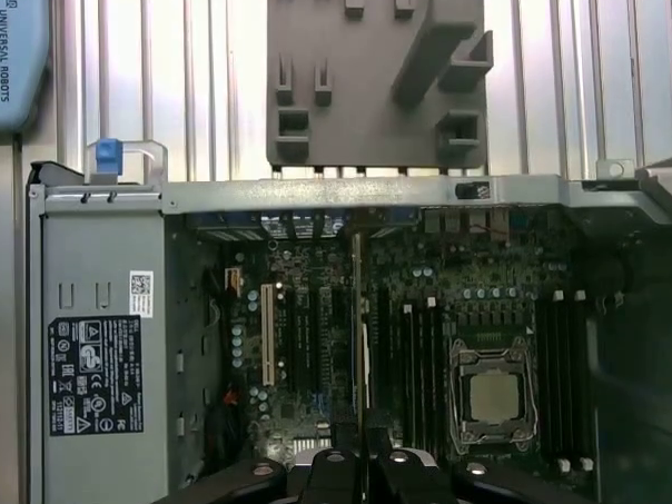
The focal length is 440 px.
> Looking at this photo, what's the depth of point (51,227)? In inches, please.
Around 9.3 in.
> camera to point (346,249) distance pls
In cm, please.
Around 39.1 cm.
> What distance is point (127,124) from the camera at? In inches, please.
Around 16.0 in.
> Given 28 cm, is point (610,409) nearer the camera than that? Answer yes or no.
No.
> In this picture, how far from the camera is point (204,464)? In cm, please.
Around 30.2 cm.
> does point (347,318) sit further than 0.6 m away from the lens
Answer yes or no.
No.
